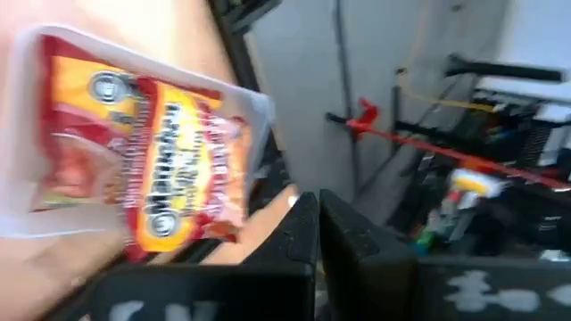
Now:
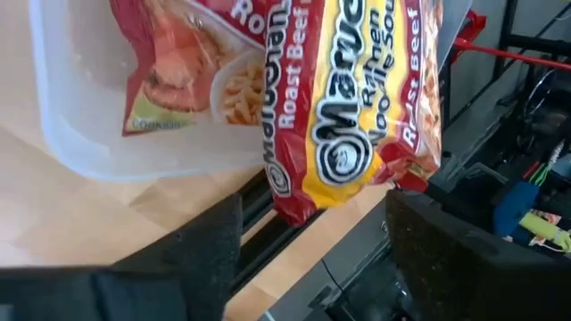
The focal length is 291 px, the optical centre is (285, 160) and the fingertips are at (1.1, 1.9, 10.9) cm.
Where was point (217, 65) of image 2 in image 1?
[100, 171]
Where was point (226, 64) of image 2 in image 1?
[106, 170]
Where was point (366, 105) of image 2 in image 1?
[177, 195]
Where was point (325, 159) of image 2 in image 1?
[150, 224]
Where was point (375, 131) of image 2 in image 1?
[185, 208]
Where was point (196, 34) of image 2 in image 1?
[88, 156]
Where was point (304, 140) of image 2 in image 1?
[138, 214]
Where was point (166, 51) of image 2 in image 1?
[67, 166]
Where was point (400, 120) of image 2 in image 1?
[205, 202]
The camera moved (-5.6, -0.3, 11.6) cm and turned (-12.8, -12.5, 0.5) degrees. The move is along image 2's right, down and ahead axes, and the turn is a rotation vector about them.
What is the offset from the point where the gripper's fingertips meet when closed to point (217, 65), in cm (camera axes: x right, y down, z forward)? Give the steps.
Match in image 1: (100, 171)
Lens distortion: small
Without the rotation = (100, 171) rotated by (12.8, 12.5, -0.5) degrees = (177, 109)
Shift in y = 109 - 65 = 44 px
Pixels from centre = 109 - 160 = -51 px
Depth = (focal length · move down - pixels from centre · move ahead) / shift = (291 · (-0.3) - (-51) · 11.6) / 44 = (-87.3 - (-591.6)) / 44 = 504.3 / 44 = 11.5 cm
Right of the camera = (x - centre x) · depth / focal length = (217 - 285) · 11.5 / 291 = -2.7 cm
Down from the camera = (y - centre y) · depth / focal length = (65 - 160) · 11.5 / 291 = -3.8 cm
From the fingertips = (right, down, depth) - fingertips = (-2.7, -3.8, 11.5) - (1.1, 1.9, 10.9) = (-3.8, -5.7, 0.6) cm
Between the fingers? no
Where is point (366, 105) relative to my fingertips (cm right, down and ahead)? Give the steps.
Match in image 1: (177, 195)
Lens distortion: small
Without the rotation = (177, 195) rotated by (12.8, 12.5, -0.5) degrees = (245, 130)
Shift in x = 245 - 366 = -121 px
Pixels from centre = 245 - 285 = -40 px
Depth = (focal length · move right - pixels from centre · move ahead) / shift = (291 · (-5.6) - (-40) · 11.6) / (-121) = (-1629.6 - (-464)) / (-121) = -1165.6 / (-121) = 9.6 cm
Right of the camera = (x - centre x) · depth / focal length = (366 - 285) · 9.6 / 291 = 2.7 cm
Down from the camera = (y - centre y) · depth / focal length = (105 - 160) · 9.6 / 291 = -1.8 cm
From the fingertips = (right, down, depth) - fingertips = (2.7, -1.8, 9.6) - (1.1, 1.9, 10.9) = (1.6, -3.7, -1.3) cm
Between the fingers? no
